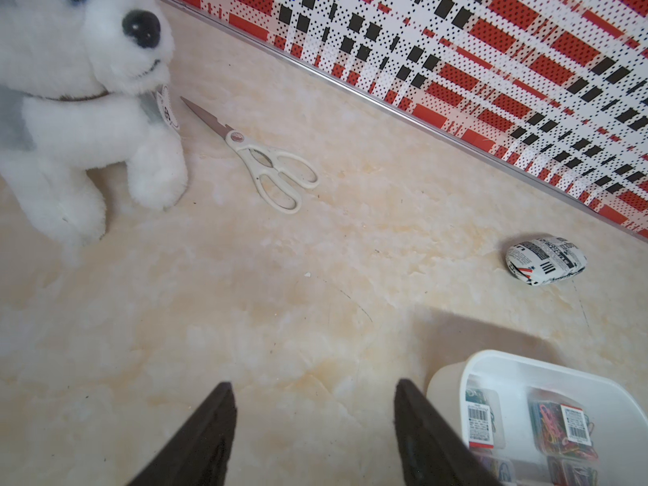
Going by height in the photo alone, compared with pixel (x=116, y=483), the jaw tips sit higher.
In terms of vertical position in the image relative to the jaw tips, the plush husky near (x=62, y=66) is further up.
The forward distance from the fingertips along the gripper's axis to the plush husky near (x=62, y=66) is 4.0 inches.
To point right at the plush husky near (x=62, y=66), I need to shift 5.2 inches left and 3.9 inches up.
